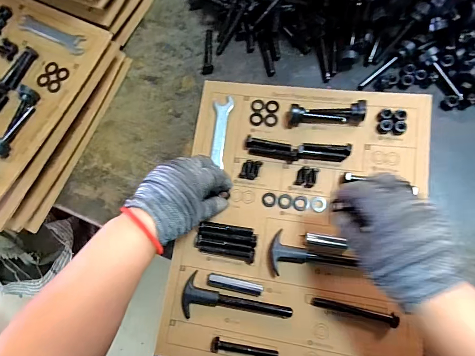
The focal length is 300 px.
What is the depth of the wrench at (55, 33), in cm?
42.9
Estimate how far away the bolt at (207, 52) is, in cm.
45.4
